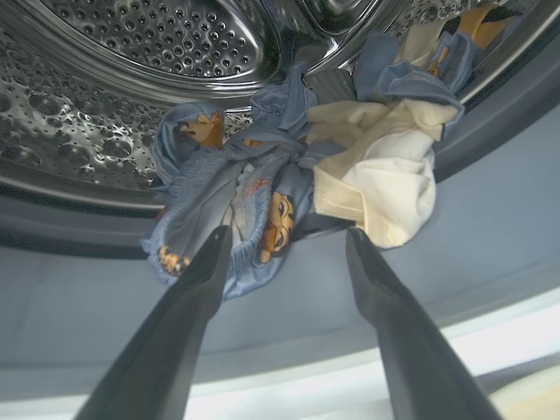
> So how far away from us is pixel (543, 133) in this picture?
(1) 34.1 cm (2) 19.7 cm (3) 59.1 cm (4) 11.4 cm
4
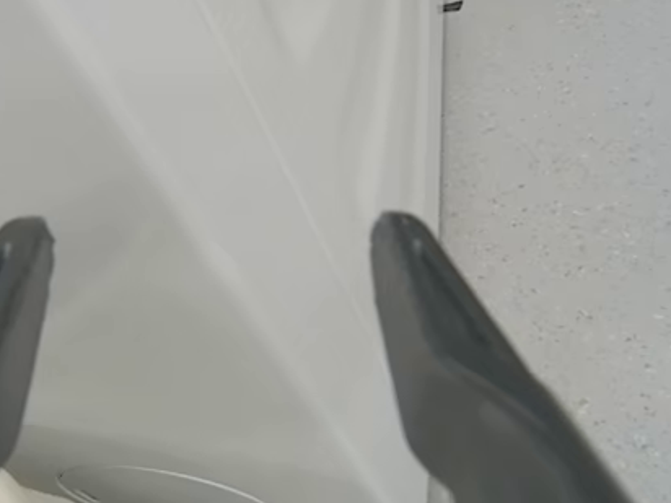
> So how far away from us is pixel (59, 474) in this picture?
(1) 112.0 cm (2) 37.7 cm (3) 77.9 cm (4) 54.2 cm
2
